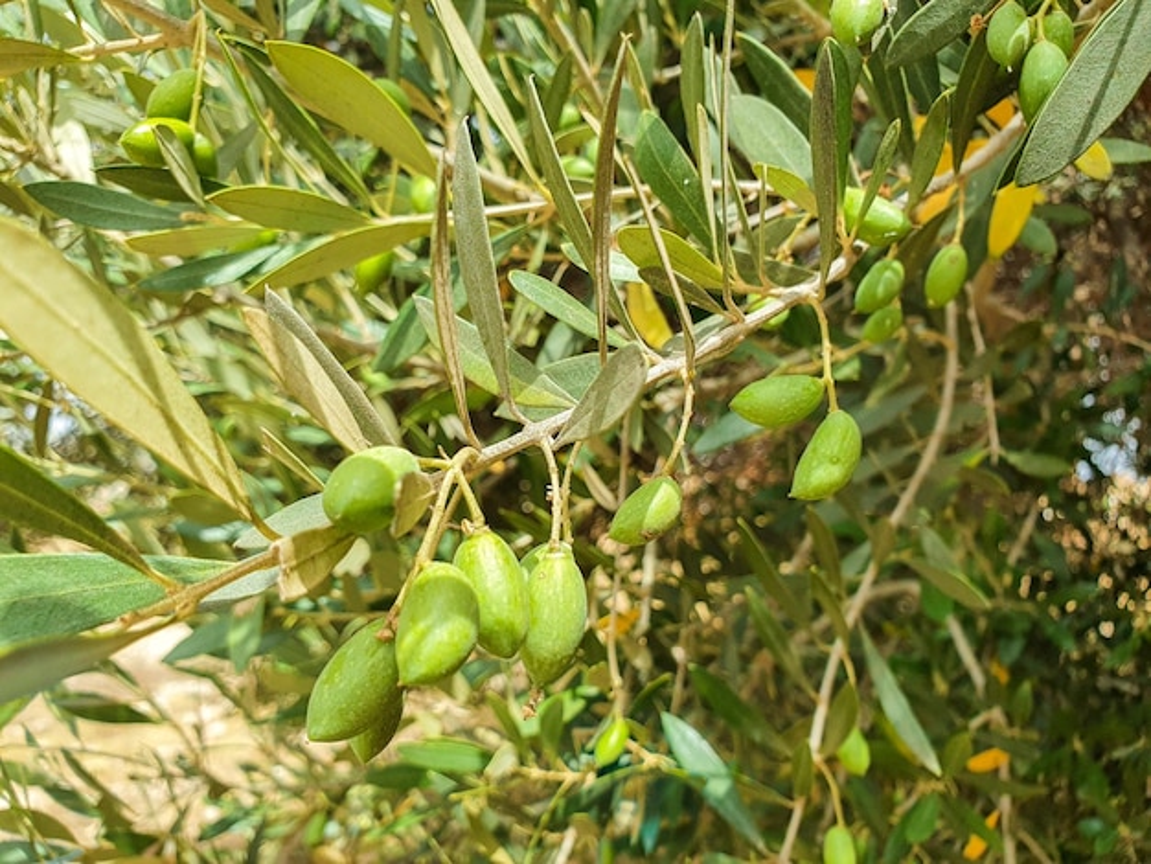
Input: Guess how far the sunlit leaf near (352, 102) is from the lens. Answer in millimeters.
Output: about 325 mm
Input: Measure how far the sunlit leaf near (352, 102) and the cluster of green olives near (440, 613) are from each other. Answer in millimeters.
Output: about 135 mm
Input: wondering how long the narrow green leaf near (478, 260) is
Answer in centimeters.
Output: about 4.6 cm
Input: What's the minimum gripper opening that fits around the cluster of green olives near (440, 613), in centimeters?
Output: about 4.7 cm
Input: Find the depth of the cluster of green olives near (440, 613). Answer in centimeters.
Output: about 23.1 cm
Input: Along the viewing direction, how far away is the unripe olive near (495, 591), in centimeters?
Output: about 24.3 cm
